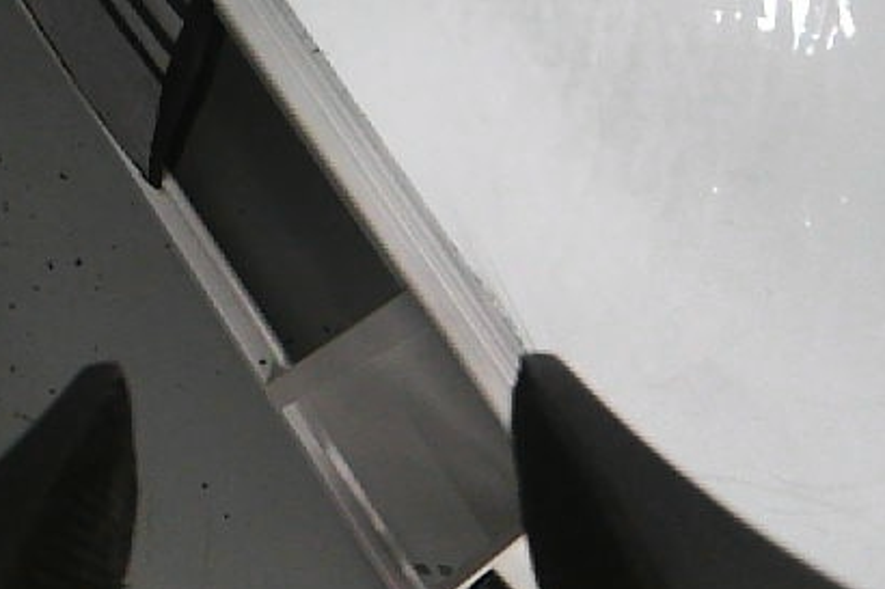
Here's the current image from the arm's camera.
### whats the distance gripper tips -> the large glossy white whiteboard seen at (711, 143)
19.4 cm

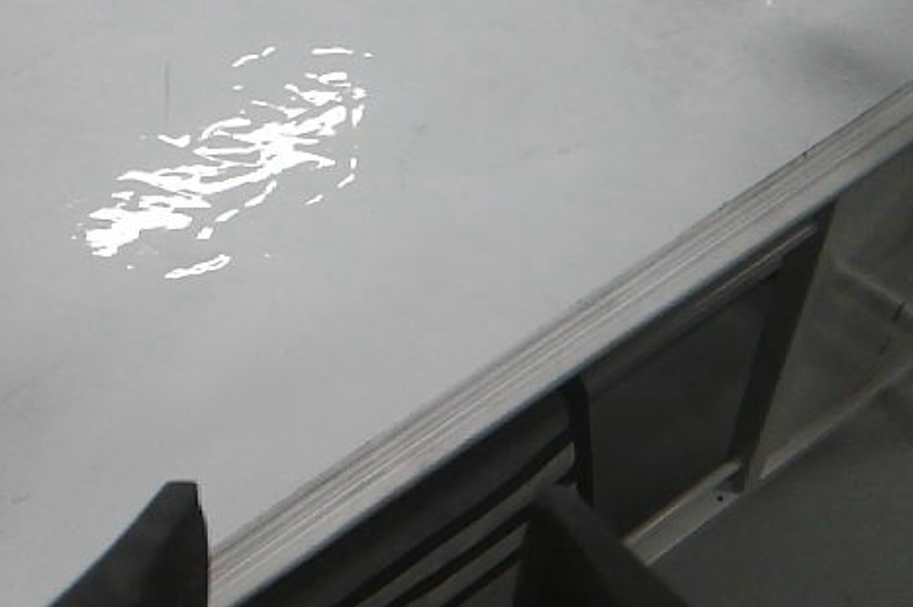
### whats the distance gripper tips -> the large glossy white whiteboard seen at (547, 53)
23.6 cm

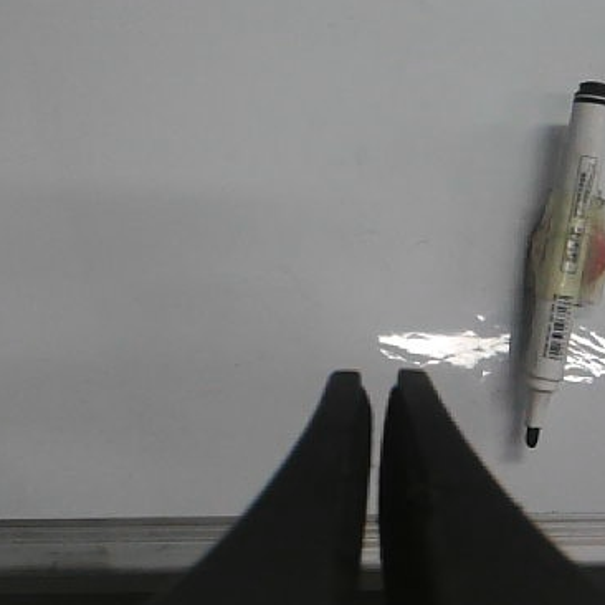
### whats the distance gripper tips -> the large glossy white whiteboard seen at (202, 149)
22.4 cm

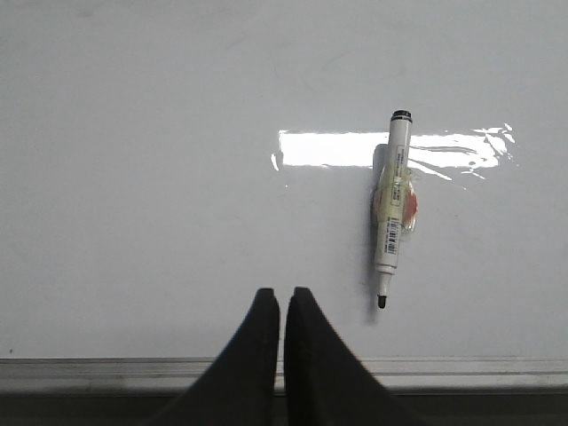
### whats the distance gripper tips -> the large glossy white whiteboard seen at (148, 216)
20.7 cm

